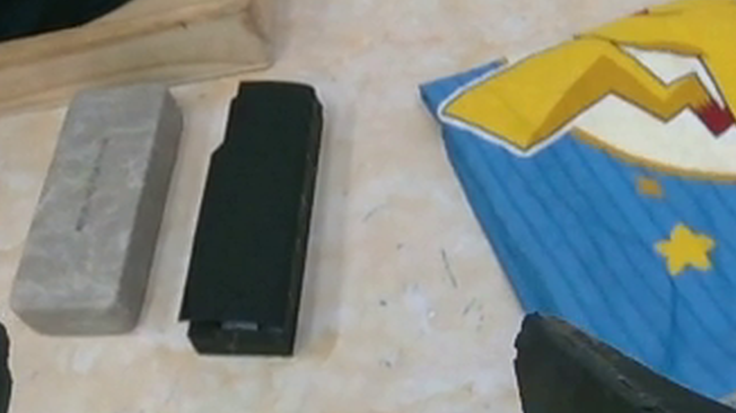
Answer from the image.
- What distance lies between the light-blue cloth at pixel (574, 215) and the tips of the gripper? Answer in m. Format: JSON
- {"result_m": 0.329}
